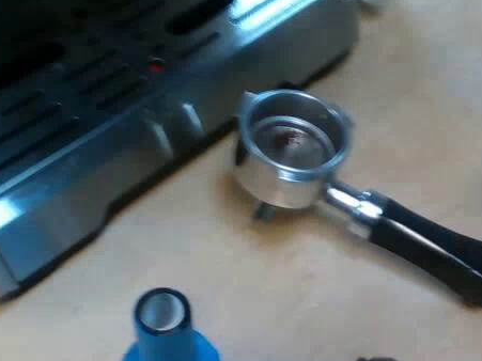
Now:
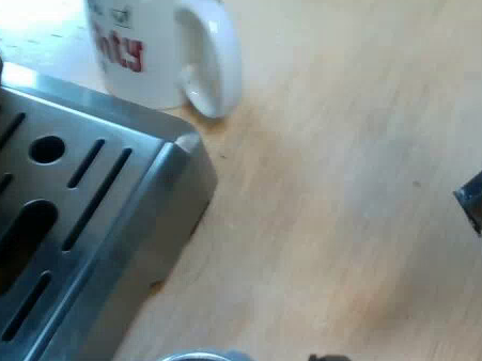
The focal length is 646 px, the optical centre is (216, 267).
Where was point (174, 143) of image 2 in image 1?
out of view
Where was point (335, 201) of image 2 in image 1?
[447, 87]
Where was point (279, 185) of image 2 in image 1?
[406, 65]
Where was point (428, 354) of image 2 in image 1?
[481, 198]
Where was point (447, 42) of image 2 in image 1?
out of view
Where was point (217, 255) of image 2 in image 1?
[339, 94]
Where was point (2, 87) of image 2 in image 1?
out of view
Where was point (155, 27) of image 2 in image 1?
out of view
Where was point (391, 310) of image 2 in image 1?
[463, 164]
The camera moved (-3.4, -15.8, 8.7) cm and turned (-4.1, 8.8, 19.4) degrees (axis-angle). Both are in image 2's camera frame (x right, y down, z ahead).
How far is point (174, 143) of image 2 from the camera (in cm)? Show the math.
Match in image 1: out of view, so can't triangulate
Depth ≈ 33.4 cm
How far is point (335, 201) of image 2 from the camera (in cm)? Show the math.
Match in image 1: (447, 87)
Lens distortion: small
With the camera's turn undone = (447, 87) rotated by (4.1, -8.8, -19.4) degrees = (268, -6)
Shift in y = -6 - 201 = -207 px
Pixels from centre = -6 - 267 = -273 px
Depth = (focal length · move down - pixels from centre · move ahead) / shift = (646 · (-15.8) - (-273) · 8.7) / (-207) = (-10206.8 - (-2375.1)) / (-207) = -7831.7 / (-207) = 37.8 cm
